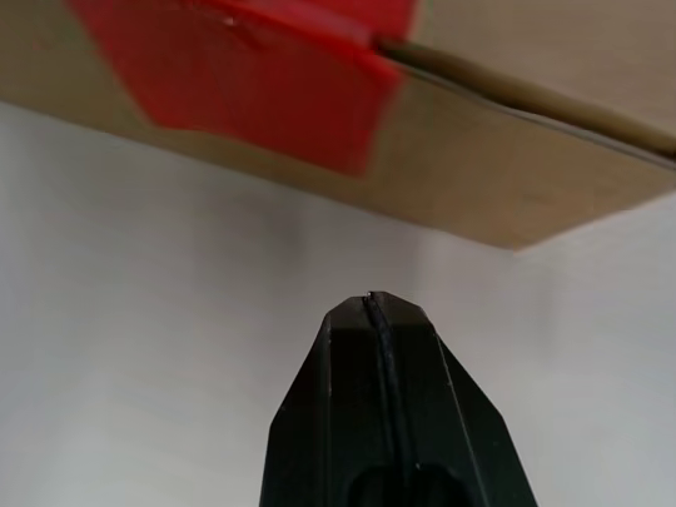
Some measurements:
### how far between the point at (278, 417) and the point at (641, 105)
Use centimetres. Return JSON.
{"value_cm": 7.8}

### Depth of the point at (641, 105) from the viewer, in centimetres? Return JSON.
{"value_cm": 8.3}

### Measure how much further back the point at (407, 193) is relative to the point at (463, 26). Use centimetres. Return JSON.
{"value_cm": 4.0}

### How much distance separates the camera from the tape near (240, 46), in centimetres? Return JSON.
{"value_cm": 7.7}

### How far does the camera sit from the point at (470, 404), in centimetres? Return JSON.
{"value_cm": 6.4}

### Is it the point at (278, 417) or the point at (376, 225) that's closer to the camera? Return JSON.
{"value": "point at (278, 417)"}

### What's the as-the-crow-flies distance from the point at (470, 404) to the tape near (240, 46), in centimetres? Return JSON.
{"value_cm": 6.2}

